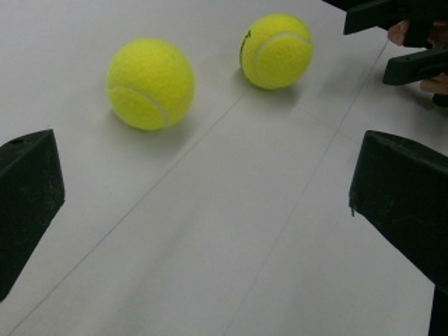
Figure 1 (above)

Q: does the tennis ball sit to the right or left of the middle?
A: left
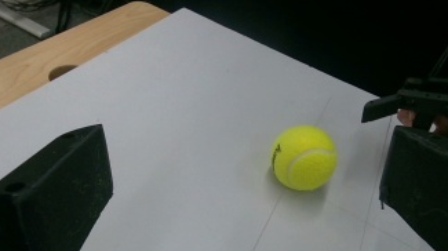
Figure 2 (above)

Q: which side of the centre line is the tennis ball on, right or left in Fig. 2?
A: right
